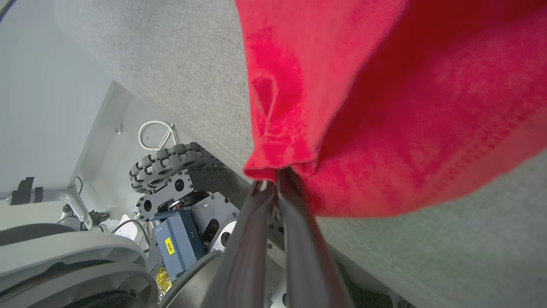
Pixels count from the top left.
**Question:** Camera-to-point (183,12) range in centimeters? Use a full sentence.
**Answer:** The camera is separated from point (183,12) by 16.5cm.

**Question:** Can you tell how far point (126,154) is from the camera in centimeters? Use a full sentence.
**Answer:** Point (126,154) has a depth from the camera of 106.4cm.

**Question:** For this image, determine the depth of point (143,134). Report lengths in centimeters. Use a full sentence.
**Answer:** Point (143,134) has a depth from the camera of 100.4cm.

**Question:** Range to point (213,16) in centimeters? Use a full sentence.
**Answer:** Point (213,16) appears at a camera distance of 15.3cm.

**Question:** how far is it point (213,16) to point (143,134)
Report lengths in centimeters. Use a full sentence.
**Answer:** In the real scene, point (213,16) and point (143,134) are separated by 102.9cm, point to point.

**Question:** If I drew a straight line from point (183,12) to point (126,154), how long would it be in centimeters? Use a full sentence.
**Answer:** The distance separating point (183,12) and point (126,154) is roughly 113.6cm.

